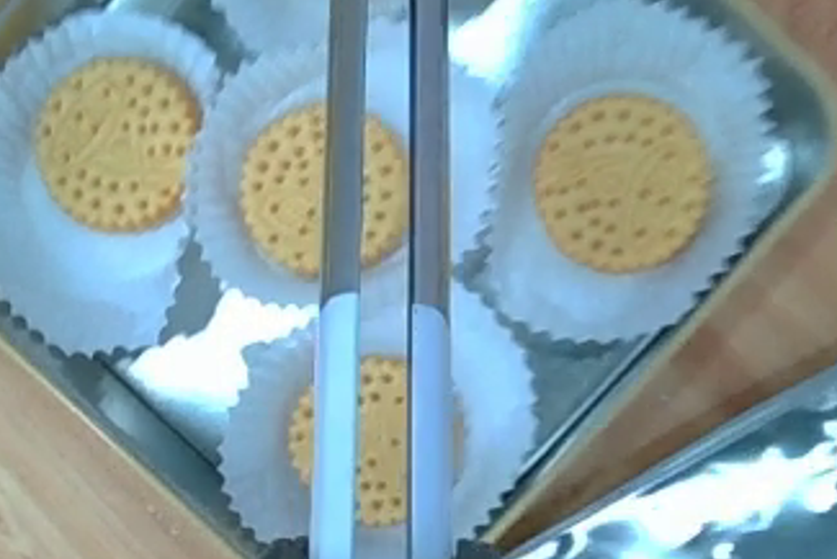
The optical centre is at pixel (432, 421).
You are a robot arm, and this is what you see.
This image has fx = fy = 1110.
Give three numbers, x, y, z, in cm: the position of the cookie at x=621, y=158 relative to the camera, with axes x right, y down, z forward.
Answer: (5.1, -7.1, 29.9)
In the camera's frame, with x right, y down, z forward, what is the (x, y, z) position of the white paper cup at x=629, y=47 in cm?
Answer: (5.1, -9.7, 28.6)
